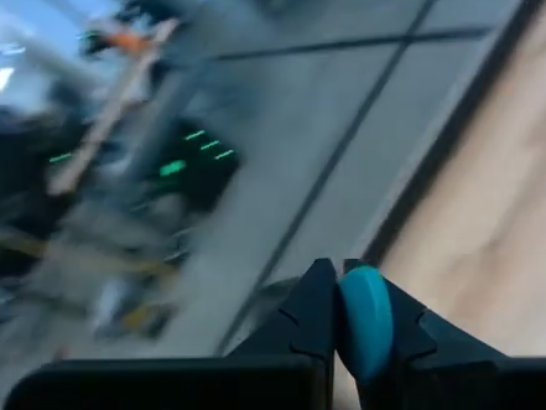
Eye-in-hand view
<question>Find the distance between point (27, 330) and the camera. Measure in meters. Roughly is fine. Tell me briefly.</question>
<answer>Estimated at 3.5 m.</answer>
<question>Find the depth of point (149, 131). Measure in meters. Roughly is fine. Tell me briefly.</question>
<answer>It's 2.6 m away.</answer>
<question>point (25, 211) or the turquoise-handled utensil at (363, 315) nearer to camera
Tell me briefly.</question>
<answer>Pretty sure it's the turquoise-handled utensil at (363, 315).</answer>
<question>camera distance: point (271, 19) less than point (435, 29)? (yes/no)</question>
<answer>No.</answer>
